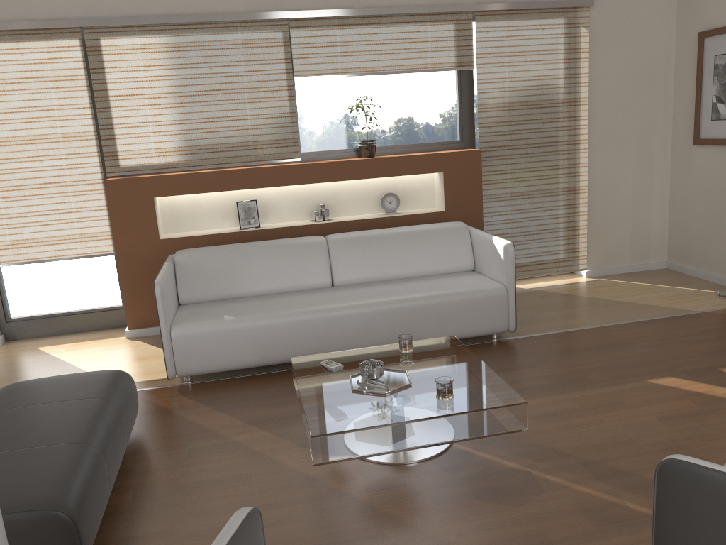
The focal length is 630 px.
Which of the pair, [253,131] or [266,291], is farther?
[253,131]

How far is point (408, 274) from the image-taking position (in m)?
4.49

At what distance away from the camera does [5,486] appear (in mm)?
2135

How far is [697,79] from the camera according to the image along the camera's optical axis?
508 cm

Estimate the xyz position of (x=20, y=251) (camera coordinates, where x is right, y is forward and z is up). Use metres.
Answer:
(-2.52, 4.62, 0.15)

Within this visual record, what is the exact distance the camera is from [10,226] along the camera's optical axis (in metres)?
4.57

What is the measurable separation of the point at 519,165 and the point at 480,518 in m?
3.53

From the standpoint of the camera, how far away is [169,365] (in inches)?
147

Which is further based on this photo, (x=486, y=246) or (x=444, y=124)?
(x=444, y=124)

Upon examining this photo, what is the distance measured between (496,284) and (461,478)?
177cm

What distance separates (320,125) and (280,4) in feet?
3.13

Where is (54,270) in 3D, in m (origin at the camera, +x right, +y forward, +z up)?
(-2.43, 4.95, 0.01)

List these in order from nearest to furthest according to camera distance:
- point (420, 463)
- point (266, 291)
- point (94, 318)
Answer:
point (420, 463) < point (266, 291) < point (94, 318)

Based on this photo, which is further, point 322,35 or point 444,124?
point 444,124

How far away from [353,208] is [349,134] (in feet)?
2.01

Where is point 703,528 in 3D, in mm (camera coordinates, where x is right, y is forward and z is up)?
(770, 1421, -578)

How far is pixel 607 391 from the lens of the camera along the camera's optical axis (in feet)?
10.9

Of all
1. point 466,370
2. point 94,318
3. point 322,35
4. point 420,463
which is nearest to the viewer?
point 420,463

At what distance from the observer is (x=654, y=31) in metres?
5.26

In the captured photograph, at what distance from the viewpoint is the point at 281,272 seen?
14.2ft

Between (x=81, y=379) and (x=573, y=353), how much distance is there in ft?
9.17

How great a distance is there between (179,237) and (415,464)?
2803 millimetres

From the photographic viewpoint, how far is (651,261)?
18.7 ft
